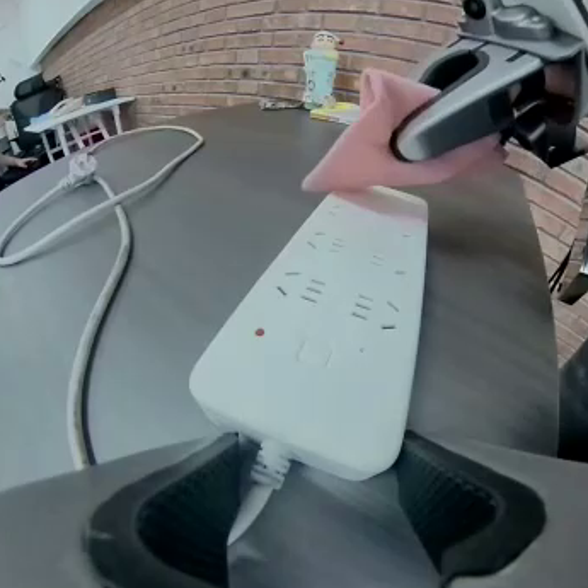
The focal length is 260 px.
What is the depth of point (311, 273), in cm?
13.7
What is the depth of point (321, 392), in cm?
9.6
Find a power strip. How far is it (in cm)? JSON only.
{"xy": [322, 312], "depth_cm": 12.1}
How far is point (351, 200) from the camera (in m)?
0.197
